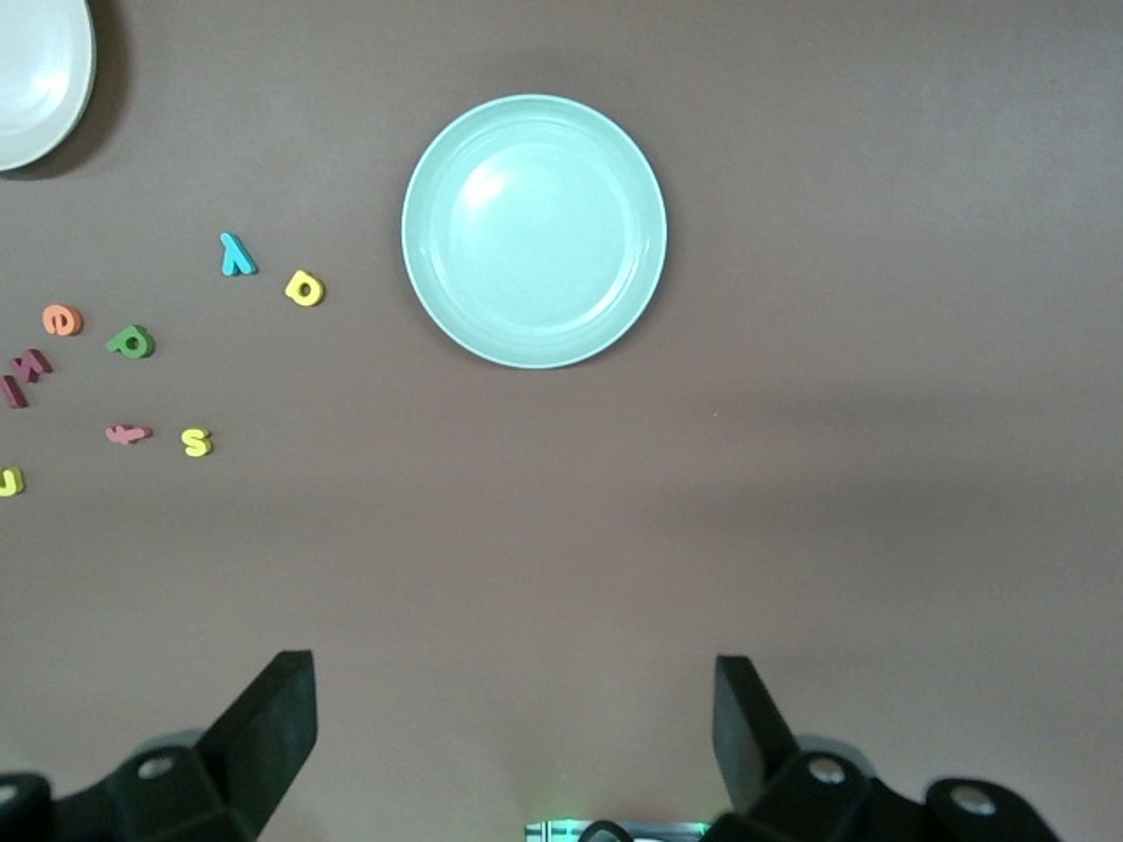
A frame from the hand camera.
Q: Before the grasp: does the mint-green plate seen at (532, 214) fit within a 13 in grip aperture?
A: yes
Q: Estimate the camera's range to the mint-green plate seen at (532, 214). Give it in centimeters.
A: 52.4
